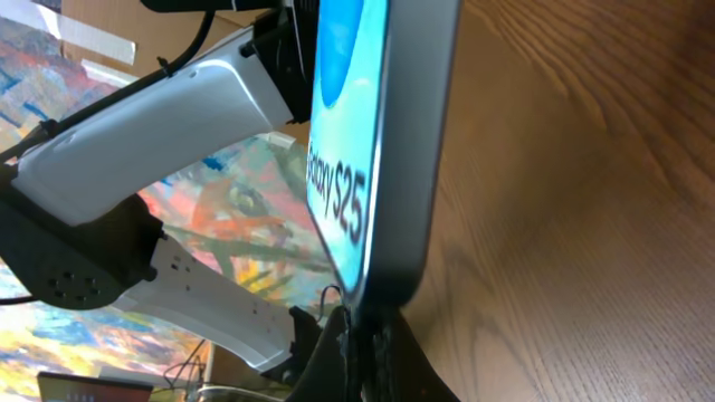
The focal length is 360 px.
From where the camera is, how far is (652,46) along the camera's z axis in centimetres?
31.2

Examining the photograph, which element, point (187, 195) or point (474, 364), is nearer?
point (474, 364)

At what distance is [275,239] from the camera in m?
1.173

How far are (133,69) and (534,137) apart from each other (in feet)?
2.496

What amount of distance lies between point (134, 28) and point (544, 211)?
2.515 ft

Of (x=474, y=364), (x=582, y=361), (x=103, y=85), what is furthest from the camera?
(x=103, y=85)

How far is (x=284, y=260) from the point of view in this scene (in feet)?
4.094

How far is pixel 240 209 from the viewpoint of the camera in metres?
1.066

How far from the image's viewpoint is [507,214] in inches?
15.63

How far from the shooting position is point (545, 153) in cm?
37.6

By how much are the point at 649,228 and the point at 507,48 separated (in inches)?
11.61

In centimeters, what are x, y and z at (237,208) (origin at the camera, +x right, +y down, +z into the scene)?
(-34.2, 2.6, 106.1)

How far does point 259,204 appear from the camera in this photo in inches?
41.84

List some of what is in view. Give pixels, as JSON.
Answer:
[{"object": "phone", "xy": [384, 145]}]

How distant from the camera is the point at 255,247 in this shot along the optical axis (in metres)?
1.190

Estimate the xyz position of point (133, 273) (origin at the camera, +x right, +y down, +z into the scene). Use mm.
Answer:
(-182, 61, 296)

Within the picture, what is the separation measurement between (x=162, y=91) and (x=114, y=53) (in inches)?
25.31

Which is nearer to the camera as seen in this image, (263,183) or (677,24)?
(677,24)
